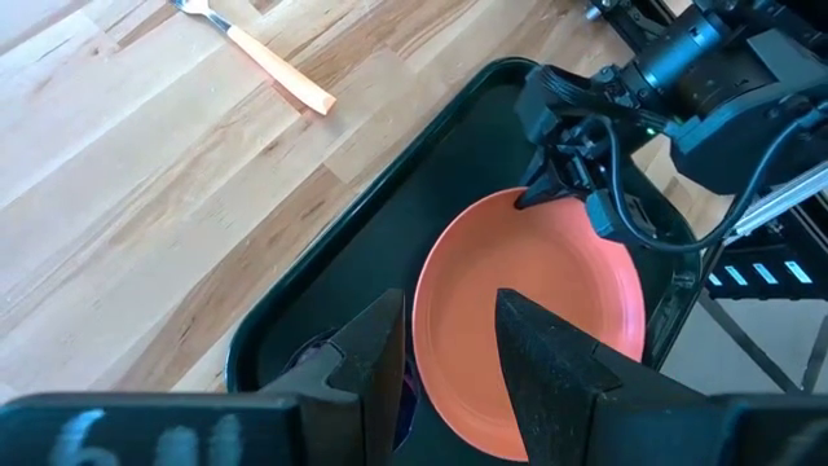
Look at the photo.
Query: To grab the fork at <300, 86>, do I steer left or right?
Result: Pretty sure it's left.
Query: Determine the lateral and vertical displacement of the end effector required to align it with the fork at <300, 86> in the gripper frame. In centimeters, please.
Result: It's 11.7 centimeters left and 5.4 centimeters up in the gripper's frame.
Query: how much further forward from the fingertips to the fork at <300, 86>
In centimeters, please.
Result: It's 30.8 centimeters.
